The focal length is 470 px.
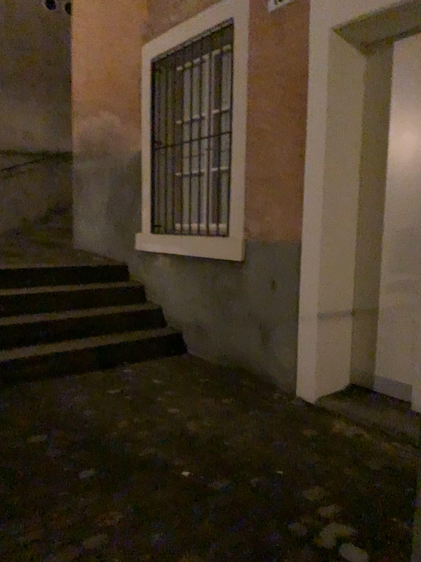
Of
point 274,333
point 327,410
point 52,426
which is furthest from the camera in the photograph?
point 274,333

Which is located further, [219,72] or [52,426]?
[219,72]

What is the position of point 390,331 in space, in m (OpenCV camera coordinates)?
(1.02, 0.32, 2.66)

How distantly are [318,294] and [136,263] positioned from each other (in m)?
2.02

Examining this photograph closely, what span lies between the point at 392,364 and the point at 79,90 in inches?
150

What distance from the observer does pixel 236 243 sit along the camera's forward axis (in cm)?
314

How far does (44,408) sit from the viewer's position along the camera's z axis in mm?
2494

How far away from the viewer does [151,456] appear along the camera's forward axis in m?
2.02

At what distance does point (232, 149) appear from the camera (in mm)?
3119

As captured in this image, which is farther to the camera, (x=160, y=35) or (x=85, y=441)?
(x=160, y=35)

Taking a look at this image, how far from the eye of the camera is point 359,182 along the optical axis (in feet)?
8.81

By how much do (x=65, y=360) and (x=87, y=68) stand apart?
115 inches

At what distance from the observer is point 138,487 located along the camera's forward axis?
1777 mm

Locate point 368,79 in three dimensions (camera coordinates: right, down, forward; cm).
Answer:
(89, -110, 263)

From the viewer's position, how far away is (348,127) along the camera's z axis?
2.68 m

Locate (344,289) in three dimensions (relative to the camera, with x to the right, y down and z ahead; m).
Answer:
(0.80, 0.09, 2.78)

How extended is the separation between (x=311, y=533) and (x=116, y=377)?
5.85 feet

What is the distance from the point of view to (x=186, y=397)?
2.73 m

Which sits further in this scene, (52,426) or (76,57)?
(76,57)

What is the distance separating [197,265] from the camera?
11.5 feet

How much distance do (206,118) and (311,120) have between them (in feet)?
4.31

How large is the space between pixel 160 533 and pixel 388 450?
1149mm

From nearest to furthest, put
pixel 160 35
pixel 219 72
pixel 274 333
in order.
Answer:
1. pixel 274 333
2. pixel 219 72
3. pixel 160 35
